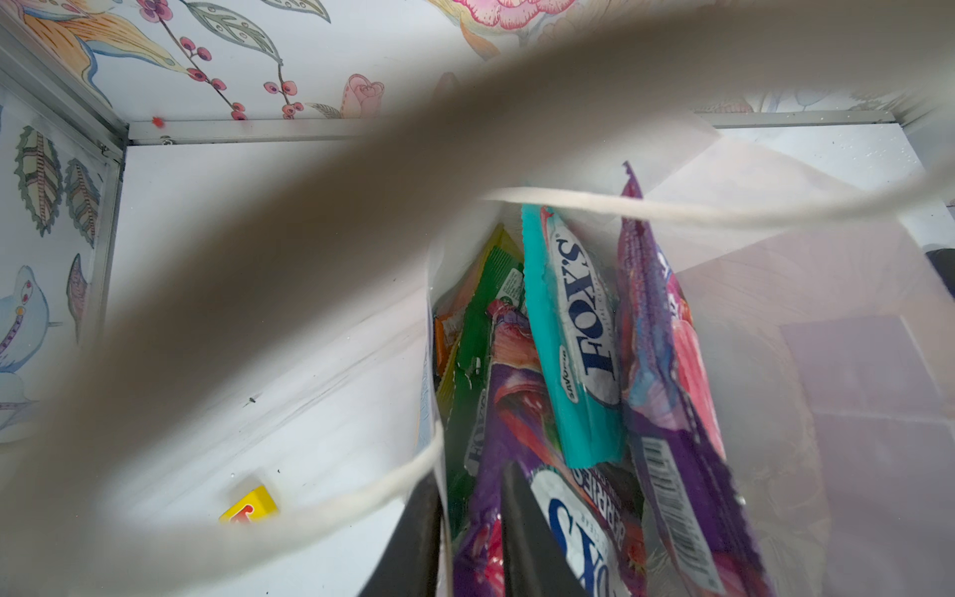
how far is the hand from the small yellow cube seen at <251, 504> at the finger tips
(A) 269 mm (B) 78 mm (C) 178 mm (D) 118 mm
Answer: (A)
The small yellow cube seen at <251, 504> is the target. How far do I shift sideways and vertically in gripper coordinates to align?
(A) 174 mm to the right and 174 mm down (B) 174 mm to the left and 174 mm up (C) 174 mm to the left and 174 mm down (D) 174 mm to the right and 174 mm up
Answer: (C)
